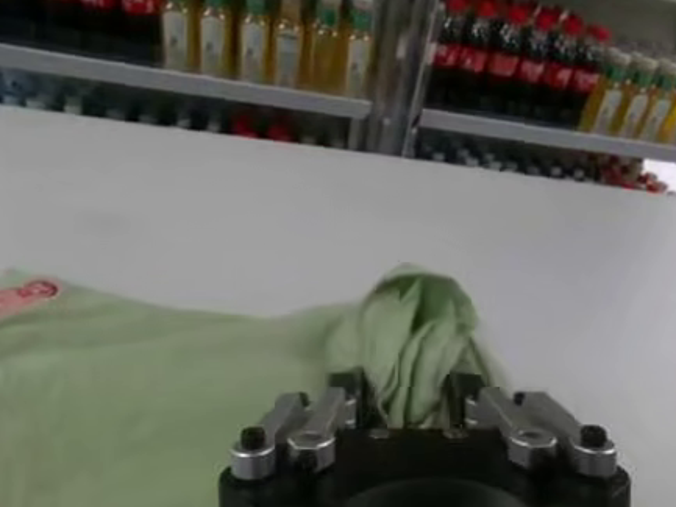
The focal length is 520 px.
Input: What's the camera's distance to pixel 634,306? I need it in cm. Round it. Digits only.
Output: 42
Input: How far off is pixel 341,24 from pixel 370,58? I need it in cm. Round it. Digits only.
Output: 9
Input: Pixel 370,58 — depth? I need it in cm. Round it. Digits only.
Output: 109
Input: Which one is less deep in the scene, pixel 325,7 or pixel 330,203?
Output: pixel 330,203
Input: What distance separates pixel 277,7 from the camera? I need it in cm. Round it. Digits only.
Output: 104
